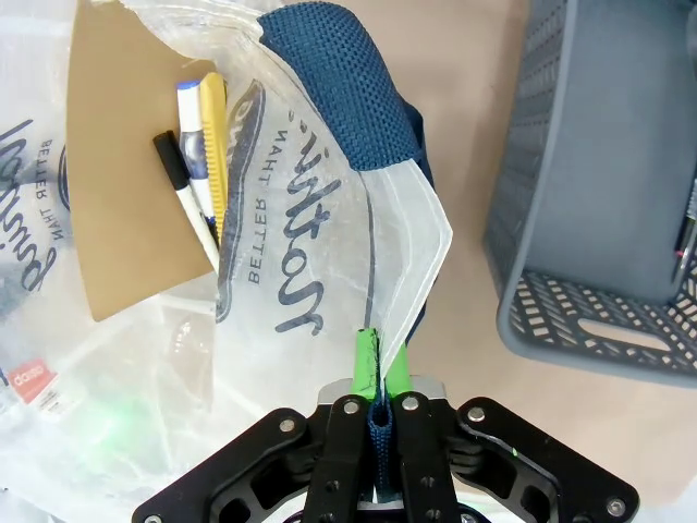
<question>Quick one: depth of point (420, 491)?
A: 1.5 inches B: 2.8 inches</question>
<answer>B</answer>
<question>What's the camera depth reading for point (679, 181)?
A: 4.5 inches B: 6.6 inches C: 9.6 inches D: 3.1 inches</question>
<answer>C</answer>
<question>Compare the depth of point (574, 254) and point (268, 455). Which is farther?
A: point (268, 455) B: point (574, 254)</question>
<answer>B</answer>
<question>Is point (407, 313) located more distant from the camera compared to point (599, 402)?
A: No B: Yes</question>
<answer>A</answer>
<question>Find the depth of point (316, 53).
A: 4.4 inches B: 9.4 inches C: 19.9 inches</question>
<answer>A</answer>
